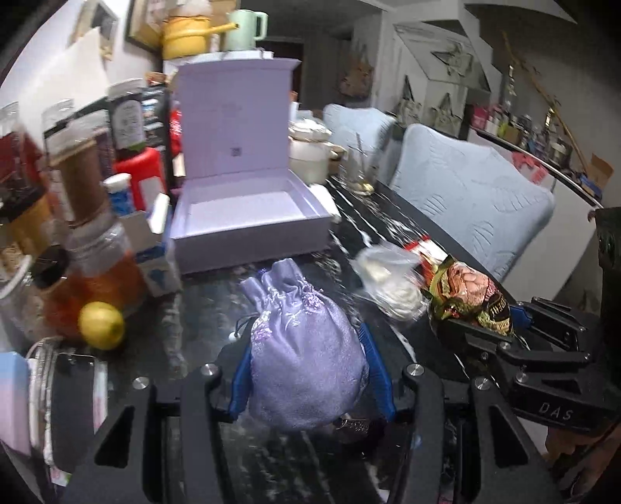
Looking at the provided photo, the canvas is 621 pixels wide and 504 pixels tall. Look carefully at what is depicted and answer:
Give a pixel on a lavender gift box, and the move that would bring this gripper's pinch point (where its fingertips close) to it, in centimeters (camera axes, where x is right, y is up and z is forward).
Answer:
(248, 228), offset (-7.6, 7.7, 15.9)

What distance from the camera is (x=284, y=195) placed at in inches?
19.09

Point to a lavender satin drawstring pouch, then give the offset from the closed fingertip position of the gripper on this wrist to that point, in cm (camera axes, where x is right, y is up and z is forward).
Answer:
(303,349), offset (-0.2, 0.3, -4.8)

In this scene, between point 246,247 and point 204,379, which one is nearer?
point 204,379

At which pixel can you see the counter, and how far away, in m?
(391,216), 0.466 m

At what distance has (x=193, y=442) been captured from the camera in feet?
0.14

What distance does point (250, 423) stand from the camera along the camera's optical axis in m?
0.16

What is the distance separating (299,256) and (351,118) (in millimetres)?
773

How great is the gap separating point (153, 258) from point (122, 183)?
0.10 meters

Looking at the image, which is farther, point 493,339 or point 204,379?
point 493,339

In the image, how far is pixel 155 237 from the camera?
213 mm

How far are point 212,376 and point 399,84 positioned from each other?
7.806ft

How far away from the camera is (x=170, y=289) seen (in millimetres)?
258

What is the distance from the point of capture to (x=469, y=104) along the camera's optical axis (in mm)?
1794

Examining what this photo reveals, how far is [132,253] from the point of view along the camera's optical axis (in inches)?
8.19

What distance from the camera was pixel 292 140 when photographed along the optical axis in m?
0.47

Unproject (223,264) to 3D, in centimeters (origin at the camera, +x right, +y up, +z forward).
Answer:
(-11.5, -0.3, 30.8)

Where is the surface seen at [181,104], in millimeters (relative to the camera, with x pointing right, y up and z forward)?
(-239, 295, 326)

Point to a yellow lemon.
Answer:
(101,324)

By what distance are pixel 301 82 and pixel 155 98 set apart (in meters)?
3.78

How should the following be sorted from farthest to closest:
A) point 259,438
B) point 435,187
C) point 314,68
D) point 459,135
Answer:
point 314,68 > point 459,135 > point 435,187 > point 259,438
